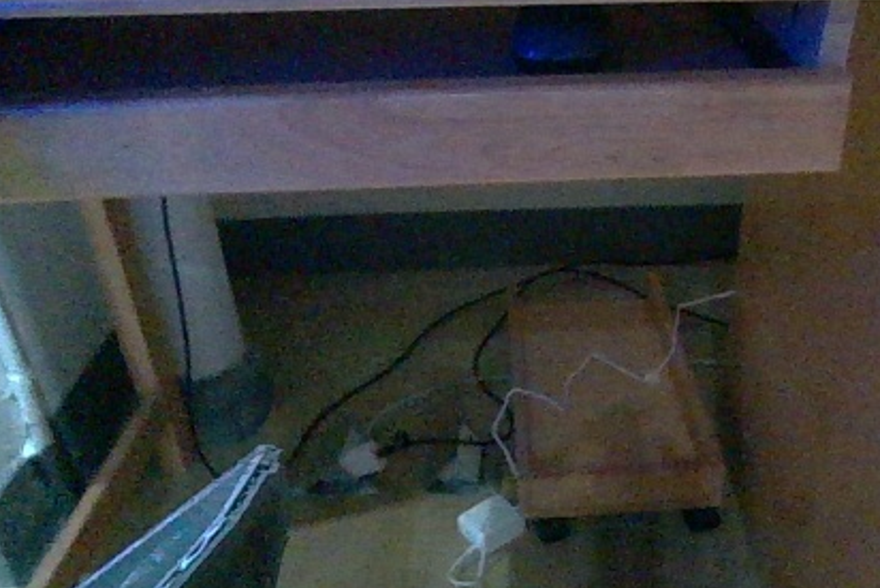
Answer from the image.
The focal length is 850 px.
**Question:** tcp to the open tray @ 366,131 along the approach axis, how far
Round it.
**Answer:** Approximately 31 cm

**Question:** By how much, and which way, is the open tray @ 366,131 off to the side of the gripper? Round it.
**Answer:** Left: 10 cm

